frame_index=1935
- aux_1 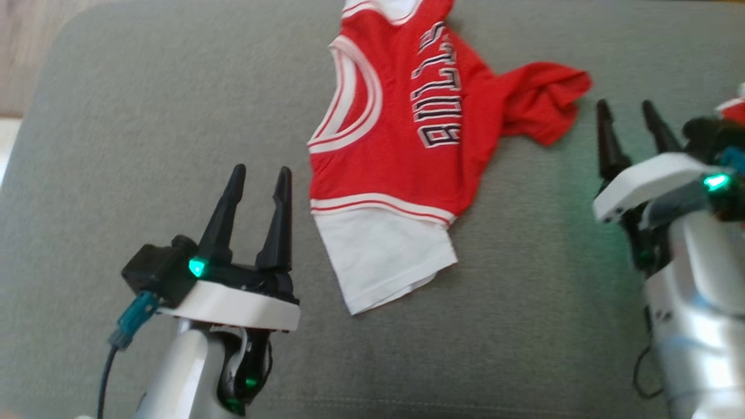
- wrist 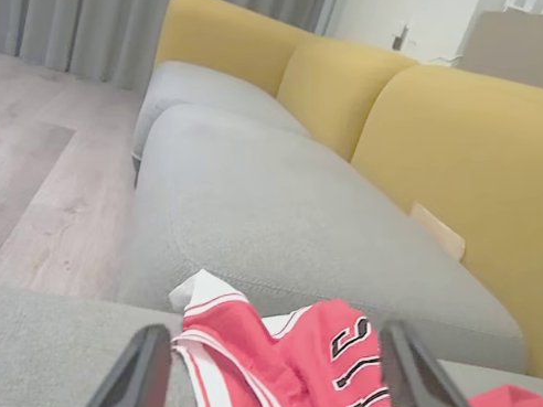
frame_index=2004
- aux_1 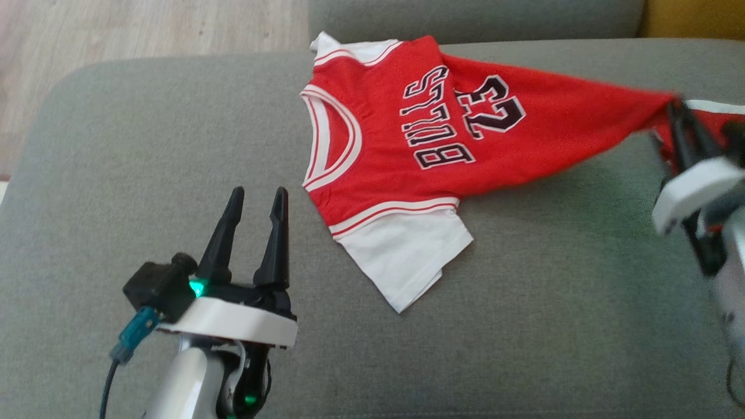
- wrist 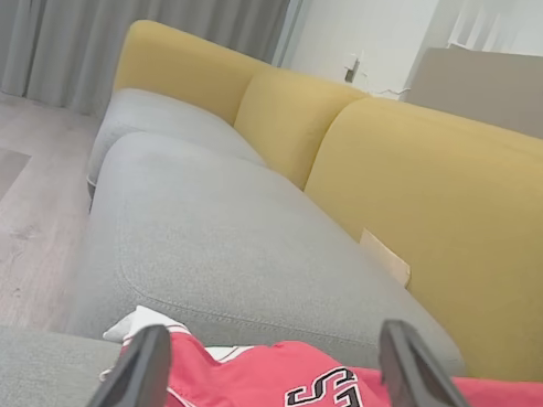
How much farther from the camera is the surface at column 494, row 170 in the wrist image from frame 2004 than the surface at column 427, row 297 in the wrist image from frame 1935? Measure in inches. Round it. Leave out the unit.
10
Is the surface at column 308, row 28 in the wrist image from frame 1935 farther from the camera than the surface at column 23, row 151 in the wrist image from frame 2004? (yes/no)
Yes.
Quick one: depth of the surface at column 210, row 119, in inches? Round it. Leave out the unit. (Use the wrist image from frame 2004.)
99
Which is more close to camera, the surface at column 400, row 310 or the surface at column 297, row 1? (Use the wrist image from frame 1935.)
surface at column 400, row 310
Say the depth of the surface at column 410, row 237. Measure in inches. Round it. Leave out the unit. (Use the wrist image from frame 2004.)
45
